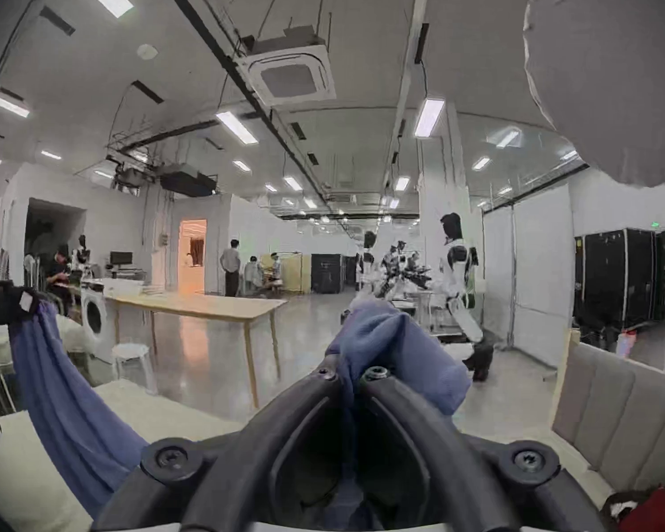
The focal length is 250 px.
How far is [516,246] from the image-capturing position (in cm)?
244.9

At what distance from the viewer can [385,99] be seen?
16.942ft

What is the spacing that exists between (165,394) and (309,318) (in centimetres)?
348.5

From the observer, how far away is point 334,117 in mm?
6160

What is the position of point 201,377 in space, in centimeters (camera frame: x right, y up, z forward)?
(-134.9, -114.2, 221.6)

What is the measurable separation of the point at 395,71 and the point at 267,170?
5439 millimetres

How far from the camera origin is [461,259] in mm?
1912

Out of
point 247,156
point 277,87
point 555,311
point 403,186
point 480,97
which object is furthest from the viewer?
point 247,156

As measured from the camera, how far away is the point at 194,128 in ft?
13.191

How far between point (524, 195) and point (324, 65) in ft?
27.710

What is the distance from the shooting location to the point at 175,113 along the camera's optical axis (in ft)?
17.294

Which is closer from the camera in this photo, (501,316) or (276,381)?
(276,381)

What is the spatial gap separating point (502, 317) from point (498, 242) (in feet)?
3.342

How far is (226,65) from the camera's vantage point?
240.5 cm

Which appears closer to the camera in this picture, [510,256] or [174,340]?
[510,256]

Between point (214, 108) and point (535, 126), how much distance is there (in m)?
8.947

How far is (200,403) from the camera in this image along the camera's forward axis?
1.715 m

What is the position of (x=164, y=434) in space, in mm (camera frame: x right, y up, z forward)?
(-627, -623, 662)

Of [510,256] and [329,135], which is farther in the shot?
[329,135]

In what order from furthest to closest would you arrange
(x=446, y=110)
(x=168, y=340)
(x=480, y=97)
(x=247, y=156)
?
1. (x=247, y=156)
2. (x=446, y=110)
3. (x=480, y=97)
4. (x=168, y=340)

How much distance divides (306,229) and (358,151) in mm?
3165

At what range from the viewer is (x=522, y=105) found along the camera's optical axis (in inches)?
165.47

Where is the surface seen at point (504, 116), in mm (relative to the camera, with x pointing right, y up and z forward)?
(4600, 4021, 4897)
